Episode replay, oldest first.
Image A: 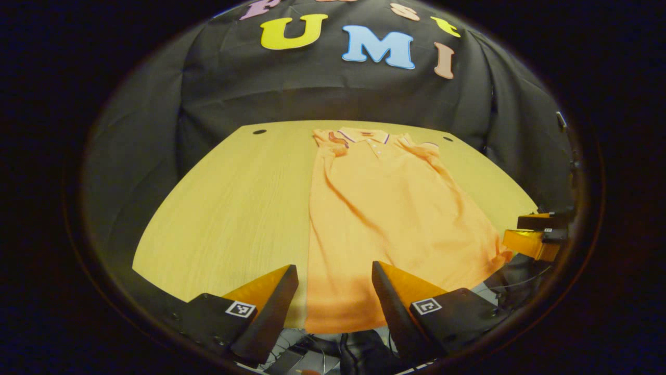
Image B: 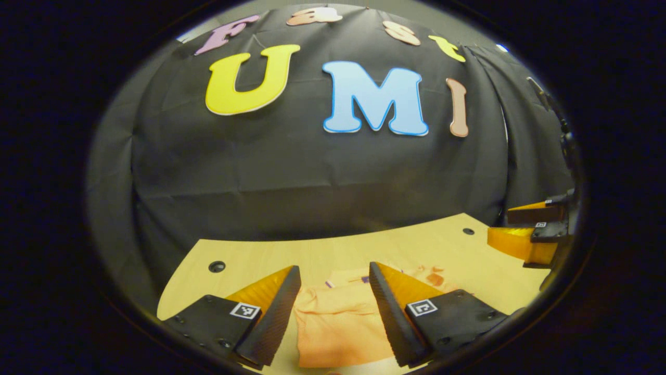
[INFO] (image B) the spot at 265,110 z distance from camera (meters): 0.42
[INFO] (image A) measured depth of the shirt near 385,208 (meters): 0.27
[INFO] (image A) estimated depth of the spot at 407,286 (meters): 0.09
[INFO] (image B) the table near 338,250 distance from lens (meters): 0.47
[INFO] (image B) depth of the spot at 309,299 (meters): 0.29
